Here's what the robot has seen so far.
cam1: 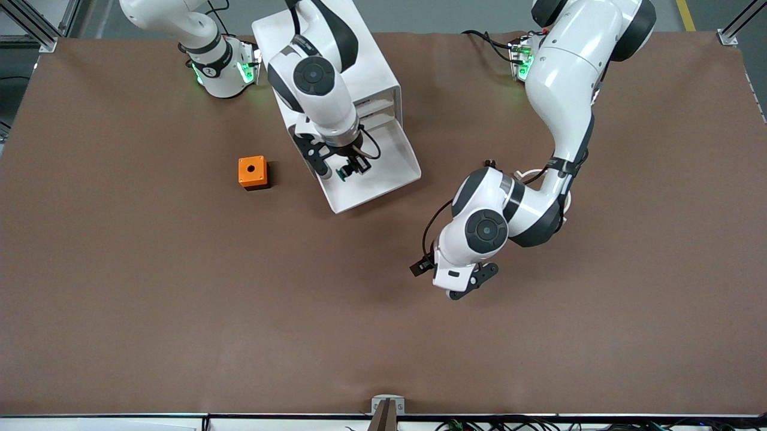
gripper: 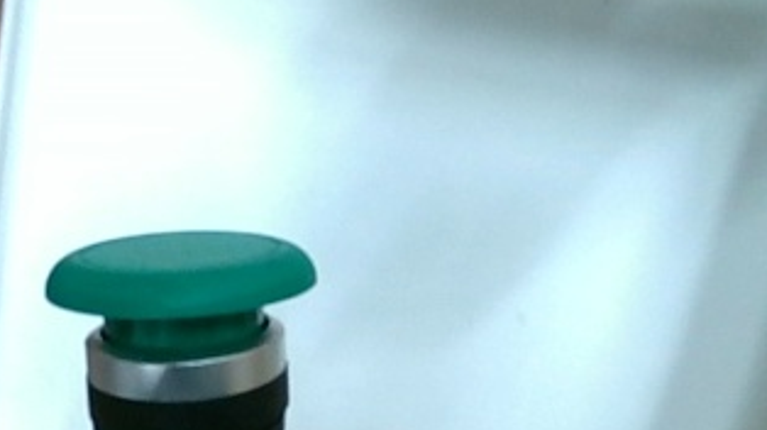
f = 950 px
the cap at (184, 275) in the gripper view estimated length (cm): 3.5
